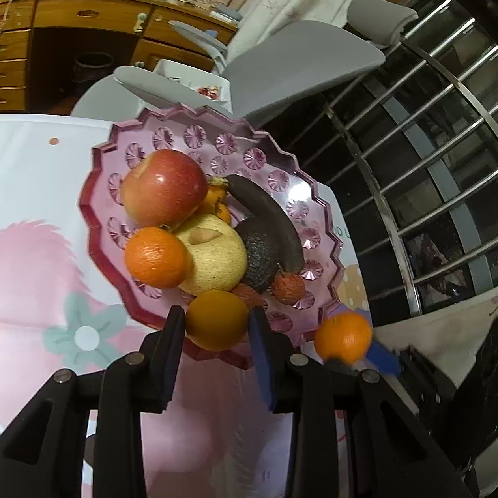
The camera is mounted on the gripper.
- Does the red apple near (167, 187) come after or before the image centre in a right-to-left scan?
- after
- Trimming the image upward from its lower edge, which of the red apple near (167, 187) or the yellow fruit near (217, 315) is the last to be trimmed off?
- the red apple
